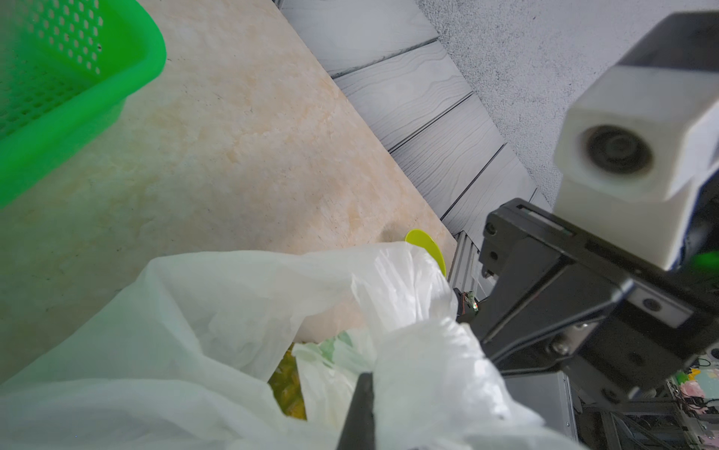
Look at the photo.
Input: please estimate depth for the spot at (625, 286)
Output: 10.3 centimeters
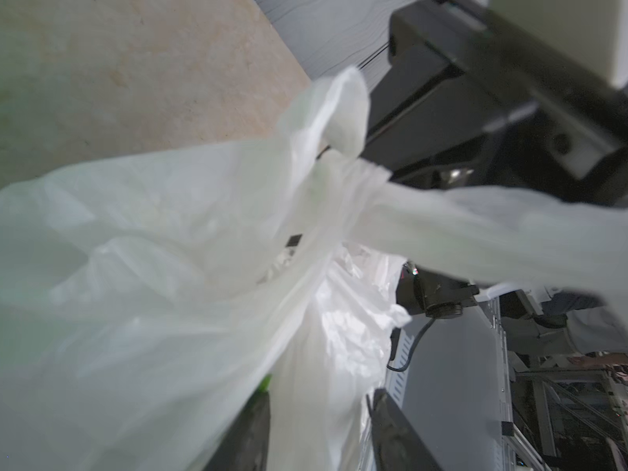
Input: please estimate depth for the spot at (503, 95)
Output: 7.2 centimeters
